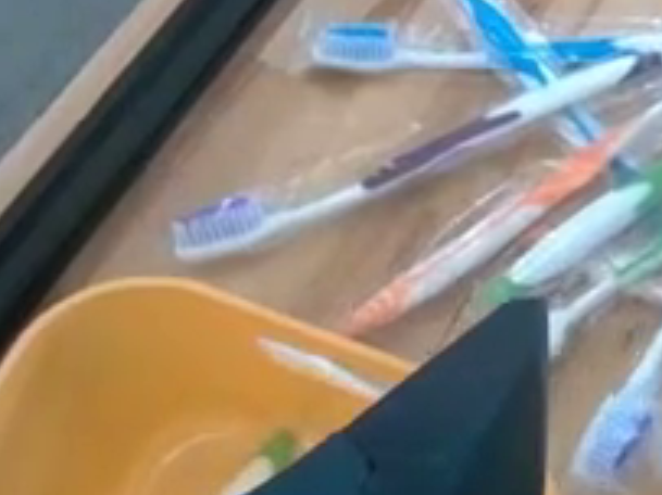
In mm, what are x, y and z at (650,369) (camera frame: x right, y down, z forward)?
(105, 42, 343)

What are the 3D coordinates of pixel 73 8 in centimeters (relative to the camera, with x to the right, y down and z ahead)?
(-33.3, -32.4, 152.4)

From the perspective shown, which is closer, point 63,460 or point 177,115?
point 63,460

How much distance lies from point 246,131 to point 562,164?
0.117m

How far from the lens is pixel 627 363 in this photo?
349 millimetres

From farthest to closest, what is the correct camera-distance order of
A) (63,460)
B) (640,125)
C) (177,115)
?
(177,115)
(640,125)
(63,460)

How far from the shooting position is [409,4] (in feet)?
1.373

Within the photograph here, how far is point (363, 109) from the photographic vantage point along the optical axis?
1.324 ft

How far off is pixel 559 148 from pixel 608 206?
0.031 m

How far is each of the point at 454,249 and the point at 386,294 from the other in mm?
27

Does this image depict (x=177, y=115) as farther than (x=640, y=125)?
Yes

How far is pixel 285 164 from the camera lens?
1.305 feet

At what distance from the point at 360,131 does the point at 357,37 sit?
3.6 centimetres

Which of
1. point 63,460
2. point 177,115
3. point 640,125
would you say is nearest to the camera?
point 63,460

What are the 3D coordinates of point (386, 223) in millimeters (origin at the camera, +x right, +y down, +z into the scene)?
(20, -9, 382)

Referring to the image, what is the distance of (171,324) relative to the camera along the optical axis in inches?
12.18

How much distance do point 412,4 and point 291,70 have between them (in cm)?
5.3

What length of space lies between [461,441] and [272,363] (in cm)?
24.6

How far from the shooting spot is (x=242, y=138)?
40.5cm

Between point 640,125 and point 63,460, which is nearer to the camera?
point 63,460

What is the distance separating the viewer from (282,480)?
7.1 cm

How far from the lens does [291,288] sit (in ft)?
1.239

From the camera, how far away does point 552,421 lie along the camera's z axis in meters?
0.346
